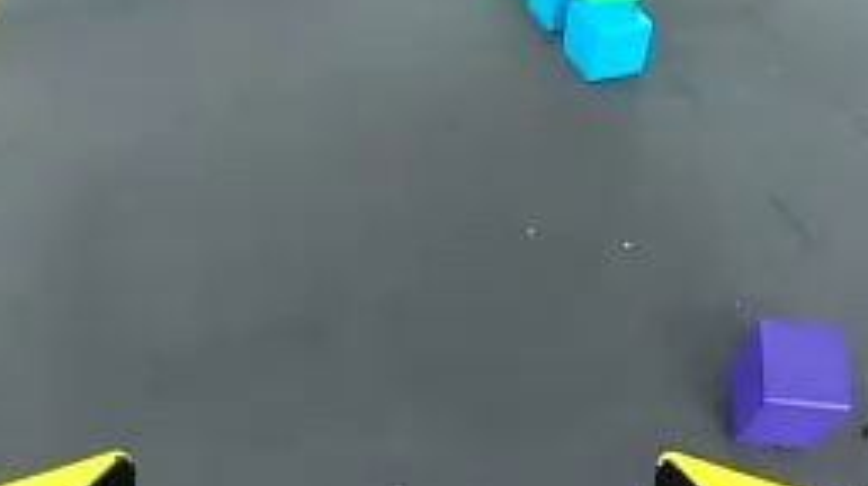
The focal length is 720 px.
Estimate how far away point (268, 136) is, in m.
0.311
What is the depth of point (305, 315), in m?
0.247
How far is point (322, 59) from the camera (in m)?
0.349
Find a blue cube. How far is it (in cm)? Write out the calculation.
Location: (606, 35)
Edge pixels: (565, 40), (650, 40)
Span in the image = 650 - 565 = 85 px
Actual span ≈ 4.0 cm
Distance from the camera = focal length · actual span / span in the image = 720 · 4.0 / 85 = 33.9 cm
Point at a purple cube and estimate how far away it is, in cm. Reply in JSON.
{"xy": [792, 389], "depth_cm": 18.3}
